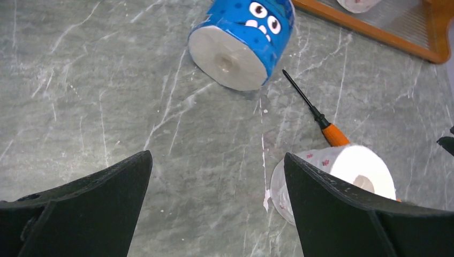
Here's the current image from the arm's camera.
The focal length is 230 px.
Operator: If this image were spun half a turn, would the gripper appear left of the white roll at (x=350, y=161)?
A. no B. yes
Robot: A.
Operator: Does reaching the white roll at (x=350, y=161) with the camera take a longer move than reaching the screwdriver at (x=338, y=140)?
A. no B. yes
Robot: A.
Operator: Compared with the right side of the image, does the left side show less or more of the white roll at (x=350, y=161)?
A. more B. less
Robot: B.
